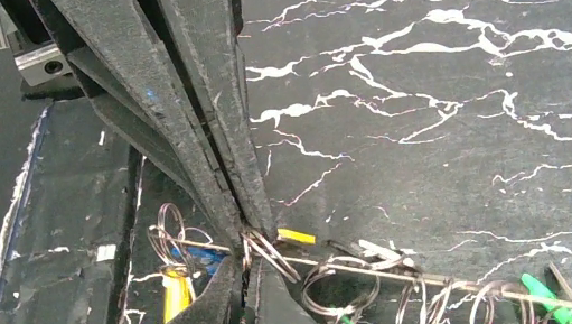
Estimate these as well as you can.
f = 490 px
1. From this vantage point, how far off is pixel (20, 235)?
260 mm.
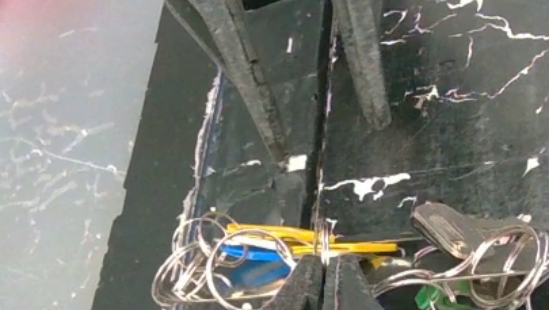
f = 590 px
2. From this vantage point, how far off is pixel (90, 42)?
446 mm.
